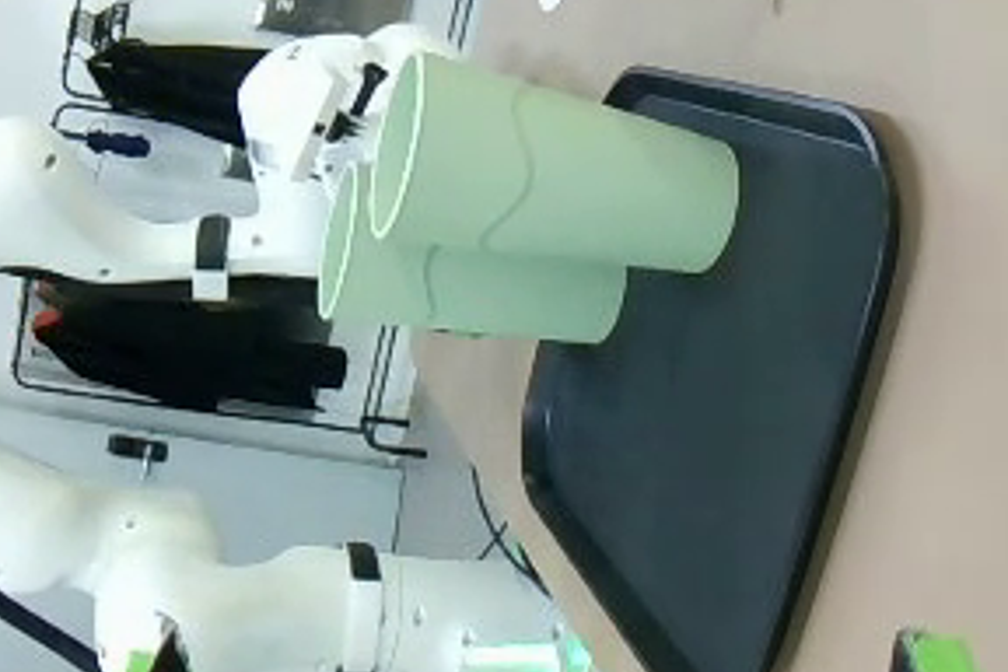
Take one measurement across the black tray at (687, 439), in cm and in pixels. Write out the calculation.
Actual size ≈ 26.5 cm
Edge pixels: (628, 641), (775, 94)
Size in pixels = √((775 - 628)² + (641 - 94)²) = 566 px
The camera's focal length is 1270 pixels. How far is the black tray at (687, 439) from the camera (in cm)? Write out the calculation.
Distance = focal length × actual size / size in pixels = 1270 × 26.5 / 566 = 59.5 cm
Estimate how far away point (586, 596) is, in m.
0.664
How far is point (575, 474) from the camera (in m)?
0.717
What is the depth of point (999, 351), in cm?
39.1
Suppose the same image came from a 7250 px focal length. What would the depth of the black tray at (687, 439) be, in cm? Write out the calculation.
Distance = focal length × actual size / size in pixels = 7250 × 26.5 / 566 = 339.4 cm
